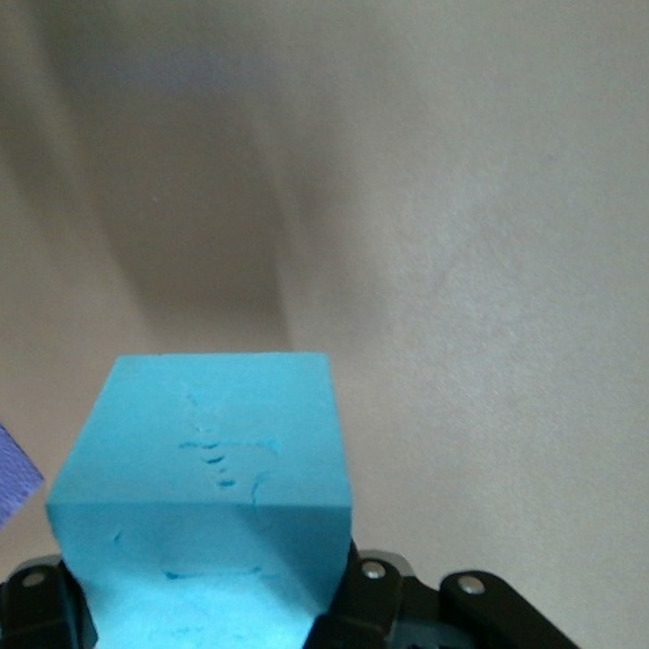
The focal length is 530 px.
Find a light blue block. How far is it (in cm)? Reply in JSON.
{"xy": [198, 503], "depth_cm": 9.9}
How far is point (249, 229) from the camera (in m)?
0.229
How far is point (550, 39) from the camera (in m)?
0.186
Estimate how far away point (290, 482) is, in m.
0.103
